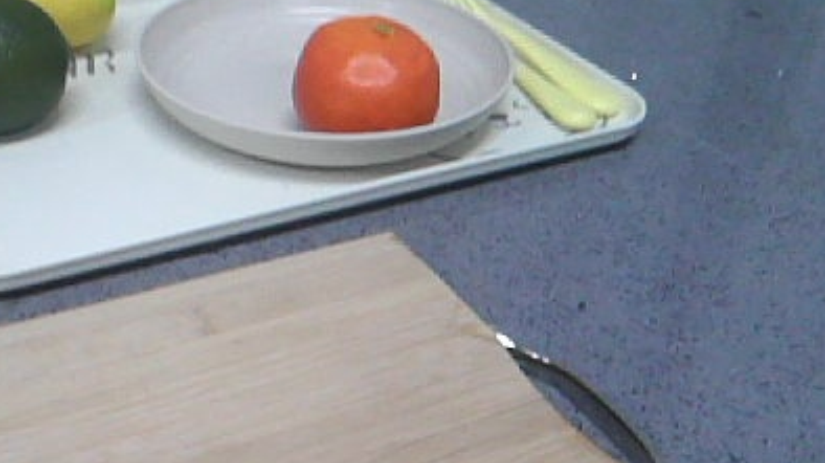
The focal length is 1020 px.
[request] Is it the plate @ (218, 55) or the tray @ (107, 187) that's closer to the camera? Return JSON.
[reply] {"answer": "tray"}
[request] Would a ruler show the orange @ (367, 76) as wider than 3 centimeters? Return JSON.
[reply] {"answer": true}
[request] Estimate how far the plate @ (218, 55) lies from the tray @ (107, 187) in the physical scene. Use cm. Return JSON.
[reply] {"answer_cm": 16}
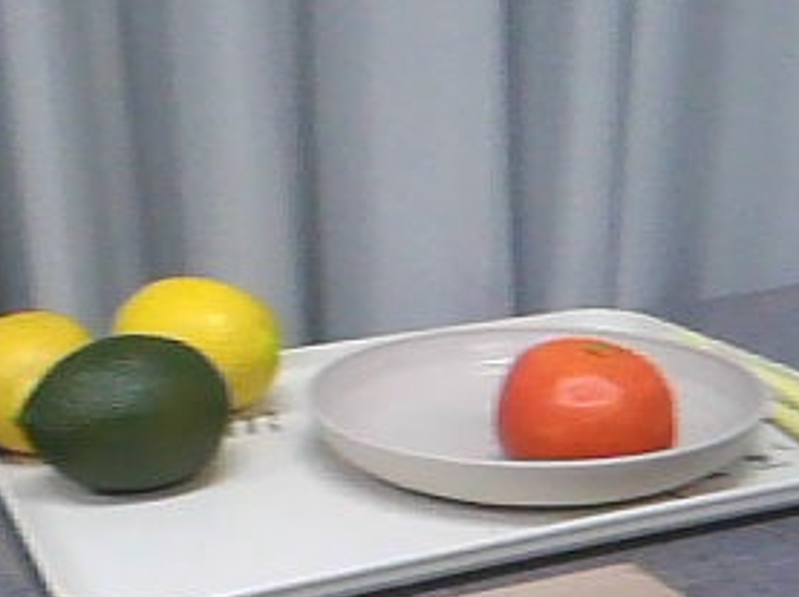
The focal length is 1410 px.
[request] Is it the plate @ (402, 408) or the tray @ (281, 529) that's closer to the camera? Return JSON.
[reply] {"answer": "tray"}
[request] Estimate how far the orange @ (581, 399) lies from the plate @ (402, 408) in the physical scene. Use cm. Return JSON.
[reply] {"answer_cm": 16}
